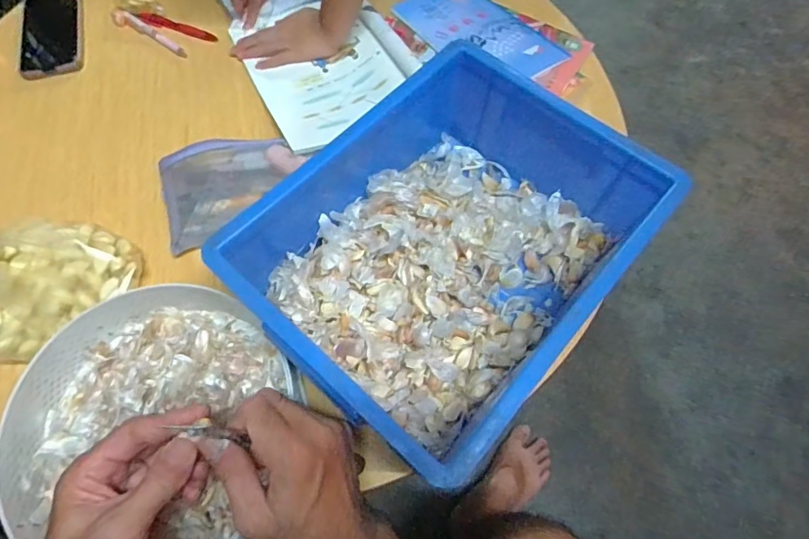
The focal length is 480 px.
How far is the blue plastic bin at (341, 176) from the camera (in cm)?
44.9
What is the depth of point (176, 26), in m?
0.650
